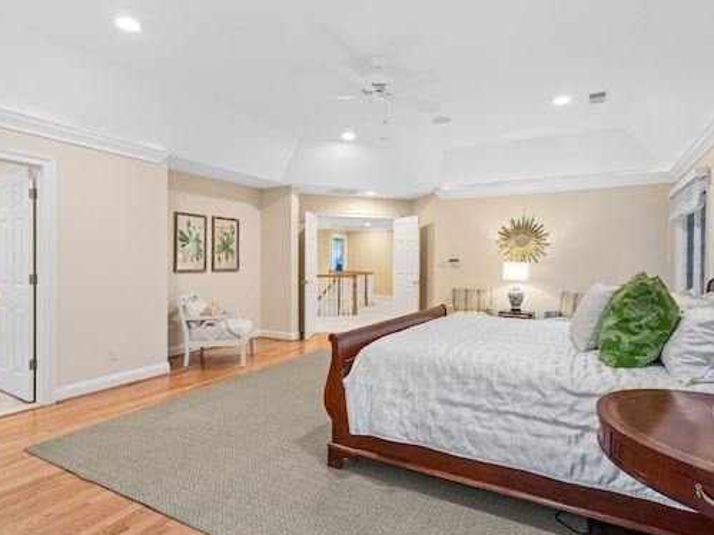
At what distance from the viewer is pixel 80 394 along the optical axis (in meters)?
3.85

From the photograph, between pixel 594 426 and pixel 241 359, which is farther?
pixel 241 359

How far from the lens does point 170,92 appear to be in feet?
13.0

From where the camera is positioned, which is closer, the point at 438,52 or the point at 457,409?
the point at 457,409

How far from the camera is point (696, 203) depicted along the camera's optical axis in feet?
13.4

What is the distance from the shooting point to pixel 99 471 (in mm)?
2524

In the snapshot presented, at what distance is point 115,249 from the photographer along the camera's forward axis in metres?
4.12

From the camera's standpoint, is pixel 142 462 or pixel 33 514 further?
pixel 142 462

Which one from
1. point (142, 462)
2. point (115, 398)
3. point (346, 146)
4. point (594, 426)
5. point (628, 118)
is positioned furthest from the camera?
point (346, 146)

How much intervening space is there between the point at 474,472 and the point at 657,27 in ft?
9.97

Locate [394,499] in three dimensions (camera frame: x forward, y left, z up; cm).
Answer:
(227, -19, -123)

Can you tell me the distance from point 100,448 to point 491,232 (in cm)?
562

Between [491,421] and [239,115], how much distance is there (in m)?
4.06

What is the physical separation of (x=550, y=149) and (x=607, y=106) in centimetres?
126

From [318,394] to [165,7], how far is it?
329cm

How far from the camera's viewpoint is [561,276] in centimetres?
614

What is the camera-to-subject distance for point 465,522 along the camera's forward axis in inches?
81.8

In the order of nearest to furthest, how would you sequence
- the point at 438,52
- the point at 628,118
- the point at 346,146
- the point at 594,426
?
1. the point at 594,426
2. the point at 438,52
3. the point at 628,118
4. the point at 346,146

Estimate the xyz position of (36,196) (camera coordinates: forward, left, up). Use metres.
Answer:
(3.57, 2.75, 0.61)

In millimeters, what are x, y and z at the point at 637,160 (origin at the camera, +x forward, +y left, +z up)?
(5380, -3530, 1346)

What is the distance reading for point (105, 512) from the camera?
2.14 meters

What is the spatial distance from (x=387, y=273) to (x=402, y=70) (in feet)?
31.0

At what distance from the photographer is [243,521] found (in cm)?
207
